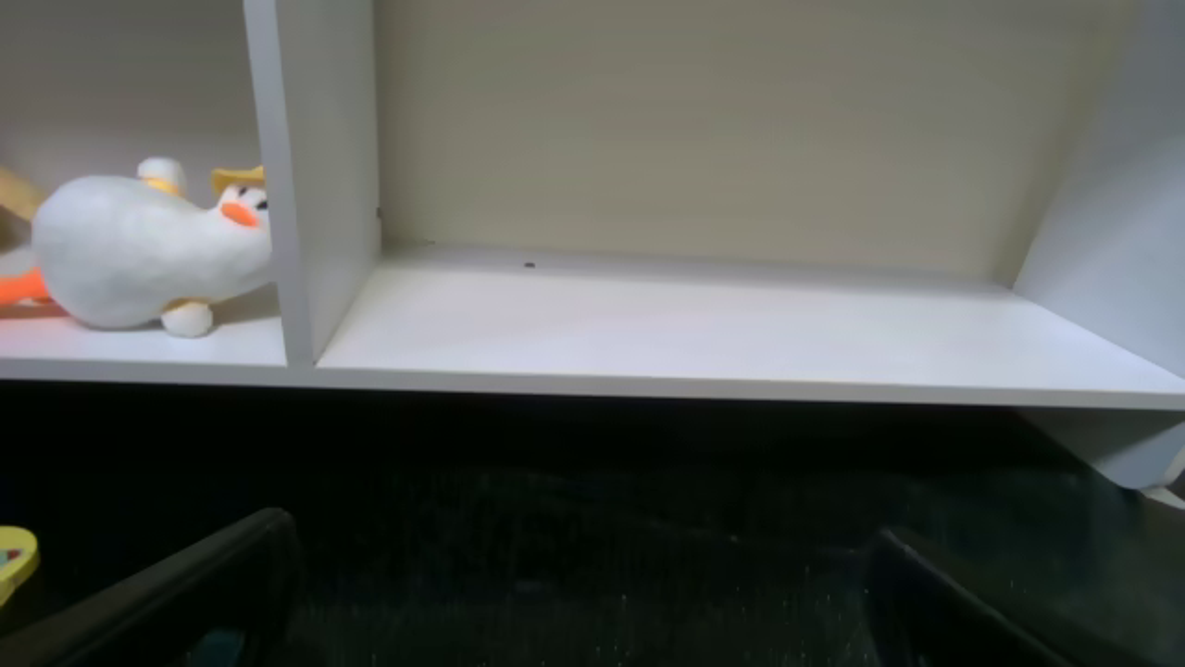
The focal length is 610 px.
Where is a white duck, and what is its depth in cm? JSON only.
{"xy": [130, 251], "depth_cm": 28.5}
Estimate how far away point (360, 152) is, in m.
0.391
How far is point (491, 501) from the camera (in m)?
0.363
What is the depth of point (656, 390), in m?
0.325
